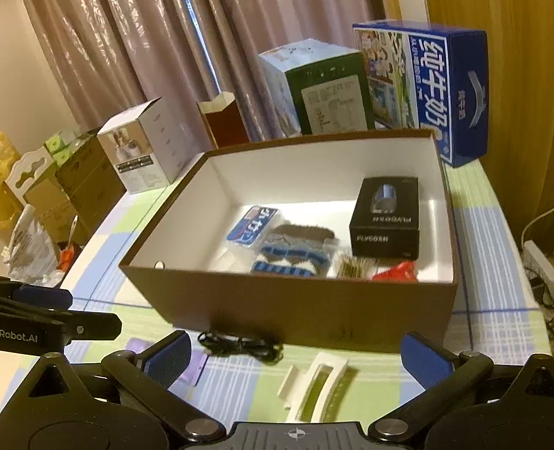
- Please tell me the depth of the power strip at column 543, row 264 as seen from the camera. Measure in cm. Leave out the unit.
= 48.6
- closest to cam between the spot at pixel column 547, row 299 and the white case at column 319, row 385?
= white case at column 319, row 385
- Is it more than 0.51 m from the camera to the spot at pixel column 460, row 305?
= no
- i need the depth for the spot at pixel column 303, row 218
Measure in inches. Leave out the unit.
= 17.8
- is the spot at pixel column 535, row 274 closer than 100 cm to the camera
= yes
